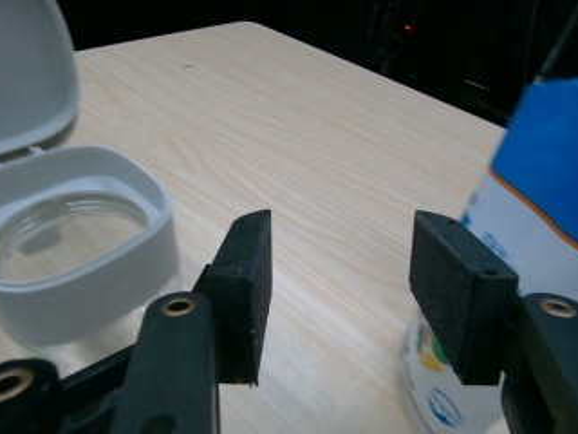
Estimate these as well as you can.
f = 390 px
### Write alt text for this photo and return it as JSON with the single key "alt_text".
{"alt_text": "Two black gripper fingers over a light wooden table, with an open-lidded container on the left and a blue and white package on the right."}

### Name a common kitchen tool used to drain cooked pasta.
A colander

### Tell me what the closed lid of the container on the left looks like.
The lid is open, not closed.

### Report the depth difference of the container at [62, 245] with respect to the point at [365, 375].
0.049 metres

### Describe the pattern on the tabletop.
Light wood grain

